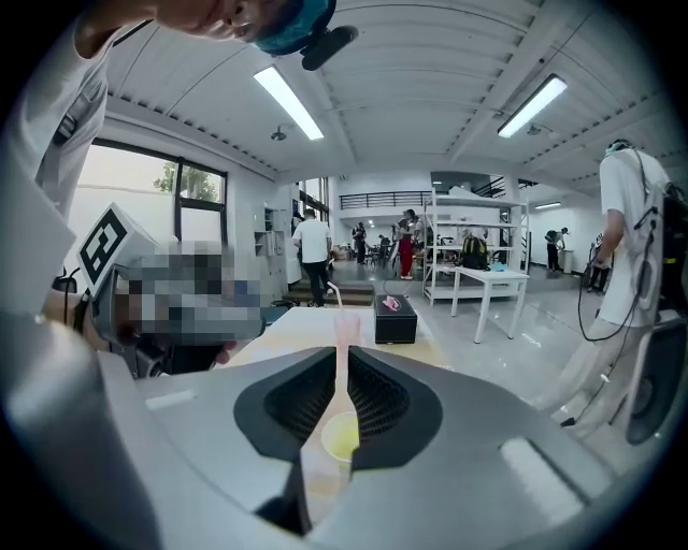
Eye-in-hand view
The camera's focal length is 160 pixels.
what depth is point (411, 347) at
Approximately 0.44 meters.
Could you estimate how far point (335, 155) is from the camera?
Approximately 2.89 meters.
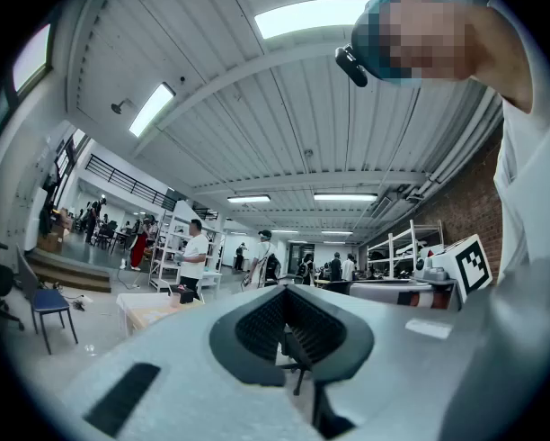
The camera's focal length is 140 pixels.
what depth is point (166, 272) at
Approximately 3.27 meters.
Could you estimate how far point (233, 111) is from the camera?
Approximately 1.43 meters.
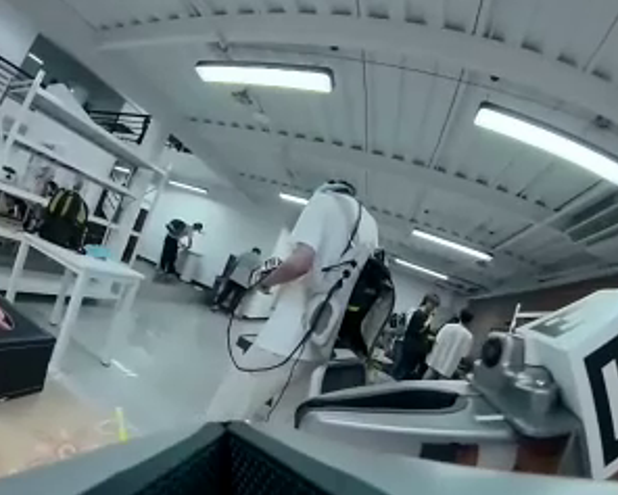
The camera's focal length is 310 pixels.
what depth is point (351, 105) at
Approximately 3.05 meters.
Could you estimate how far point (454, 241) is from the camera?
Approximately 4.70 meters.
